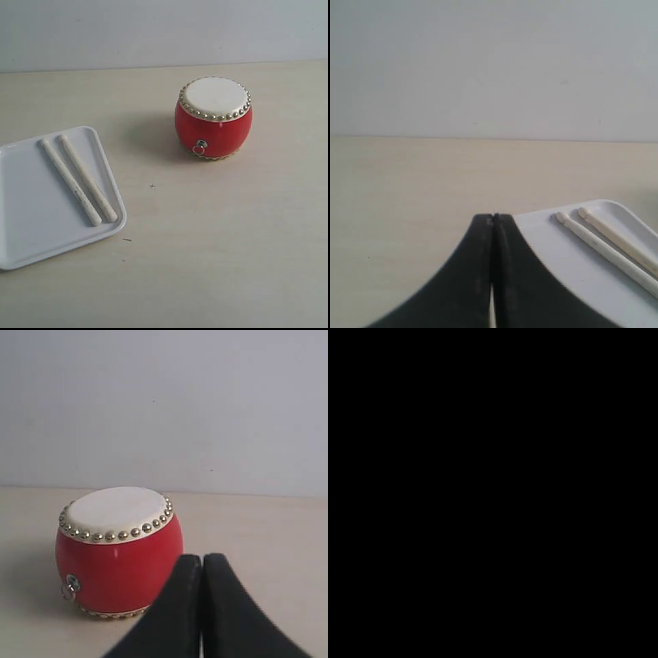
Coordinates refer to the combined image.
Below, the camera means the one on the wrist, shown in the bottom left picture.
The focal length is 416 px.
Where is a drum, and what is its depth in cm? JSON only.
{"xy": [119, 551], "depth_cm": 39.7}
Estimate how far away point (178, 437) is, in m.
0.666
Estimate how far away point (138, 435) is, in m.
0.678
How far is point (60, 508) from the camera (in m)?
0.678
